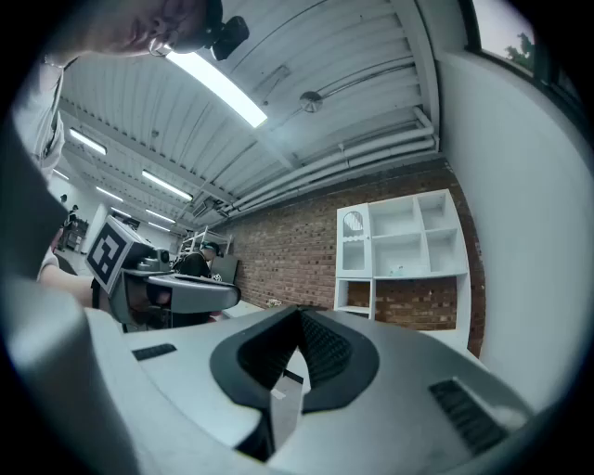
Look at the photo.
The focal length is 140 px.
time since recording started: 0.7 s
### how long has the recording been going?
it's been going for 0.7 s.

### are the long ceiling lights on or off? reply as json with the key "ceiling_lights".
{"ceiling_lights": "on"}

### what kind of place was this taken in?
it looks like a big indoor workspace with exposed ceiling beams and pipes.

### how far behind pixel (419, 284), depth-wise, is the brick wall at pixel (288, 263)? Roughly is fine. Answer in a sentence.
The range offset of the brick wall at pixel (288, 263) beyond pixel (419, 284) is 3ft.

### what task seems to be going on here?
someone using a hand-held gripper

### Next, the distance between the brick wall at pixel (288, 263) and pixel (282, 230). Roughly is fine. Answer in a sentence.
A string stretched from the brick wall at pixel (288, 263) to pixel (282, 230) would measure 2ft.

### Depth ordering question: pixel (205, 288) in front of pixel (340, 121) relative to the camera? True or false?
True

